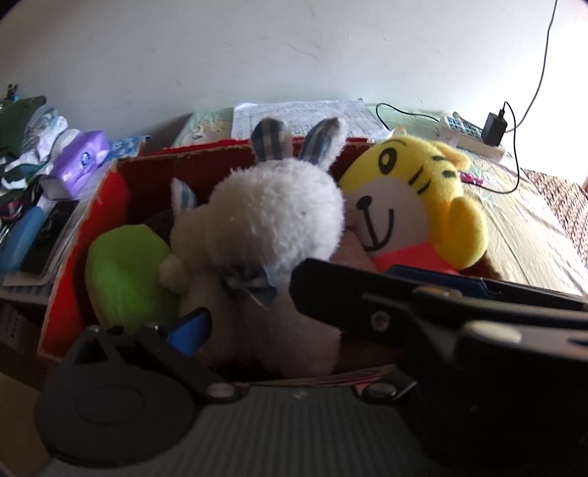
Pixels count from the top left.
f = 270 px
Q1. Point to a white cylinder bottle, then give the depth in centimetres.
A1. No white cylinder bottle visible

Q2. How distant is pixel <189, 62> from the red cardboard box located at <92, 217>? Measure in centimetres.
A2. 49.5

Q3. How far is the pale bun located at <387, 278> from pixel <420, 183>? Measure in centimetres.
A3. Pale bun not found

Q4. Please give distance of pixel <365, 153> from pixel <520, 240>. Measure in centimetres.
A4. 34.2

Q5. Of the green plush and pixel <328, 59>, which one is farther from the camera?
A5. pixel <328, 59>

